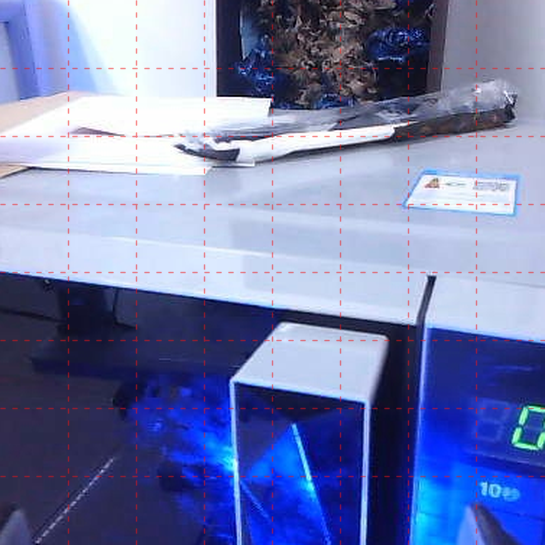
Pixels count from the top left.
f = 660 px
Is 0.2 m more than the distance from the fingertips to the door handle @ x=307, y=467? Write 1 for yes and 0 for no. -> 1
